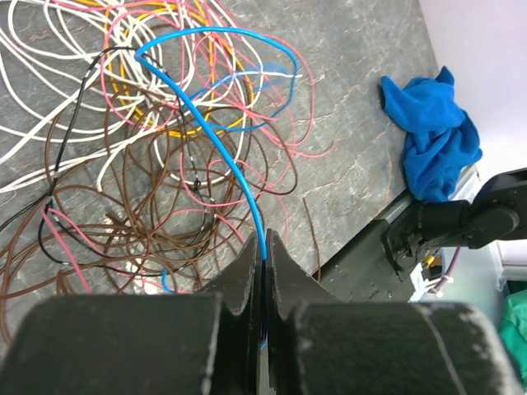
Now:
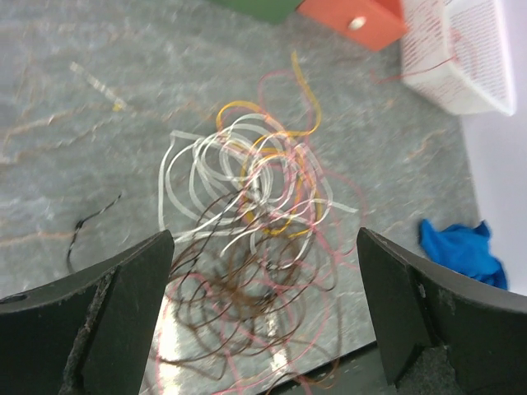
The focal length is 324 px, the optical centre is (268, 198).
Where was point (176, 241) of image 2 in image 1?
[14, 186]
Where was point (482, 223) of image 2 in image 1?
[443, 70]
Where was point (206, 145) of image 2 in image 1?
[8, 3]
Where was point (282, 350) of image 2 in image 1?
hidden
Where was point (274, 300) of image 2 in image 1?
[218, 228]
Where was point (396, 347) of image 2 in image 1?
on the gripper
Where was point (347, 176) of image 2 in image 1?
[279, 33]
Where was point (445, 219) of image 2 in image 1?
[405, 73]
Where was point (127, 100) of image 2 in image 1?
out of view
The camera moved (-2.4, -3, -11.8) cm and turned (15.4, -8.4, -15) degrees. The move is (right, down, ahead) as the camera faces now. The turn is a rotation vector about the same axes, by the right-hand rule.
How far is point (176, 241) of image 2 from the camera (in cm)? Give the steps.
Match in image 1: (14, 186)
Lens distortion: small
Without the rotation = (14, 186) rotated by (-15.4, 8.4, 15) degrees = (82, 216)
Parallax in x = 82 - 176 = -94 px
Pixels from centre = 82 - 268 = -186 px
Depth = (focal length * move right - pixels from centre * move ahead) / parallax = (324 * (-2.4) - (-186) * (-11.8)) / (-94) = (-777.6 - 2194.8) / (-94) = -2972.4 / (-94) = 31.6 cm
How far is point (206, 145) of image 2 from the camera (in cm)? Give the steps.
Match in image 1: (8, 3)
Lens distortion: small
Without the rotation = (8, 3) rotated by (-15.4, 8.4, 15) degrees = (139, 76)
Parallax in y = 76 - 145 = -69 px
Pixels from centre = 76 - 198 = -122 px
Depth = (focal length * move down - pixels from centre * move ahead) / parallax = (324 * (-3) - (-122) * (-11.8)) / (-69) = (-972 - 1439.6) / (-69) = -2411.6 / (-69) = 35.0 cm
